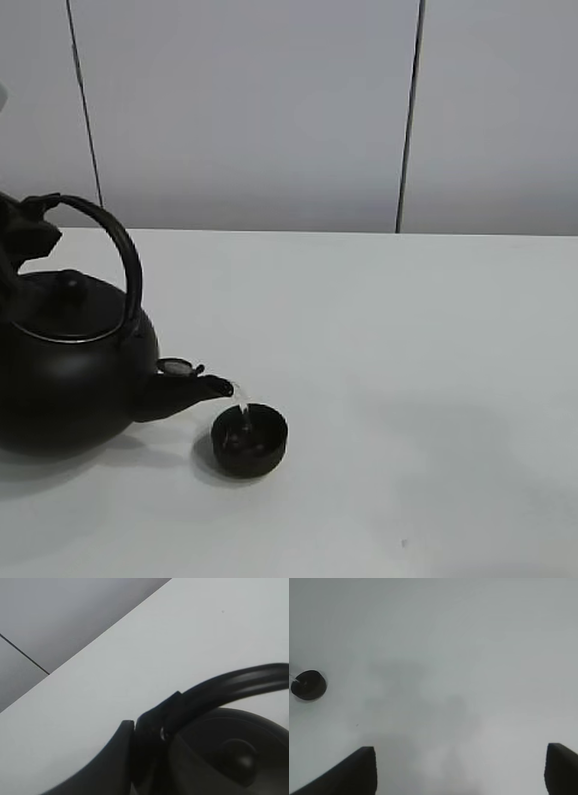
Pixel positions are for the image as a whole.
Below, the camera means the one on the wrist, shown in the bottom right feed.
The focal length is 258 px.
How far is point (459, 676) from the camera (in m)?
0.406
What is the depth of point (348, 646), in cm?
44.8
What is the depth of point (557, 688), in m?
0.387
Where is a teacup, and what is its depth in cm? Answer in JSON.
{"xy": [309, 685], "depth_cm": 38.7}
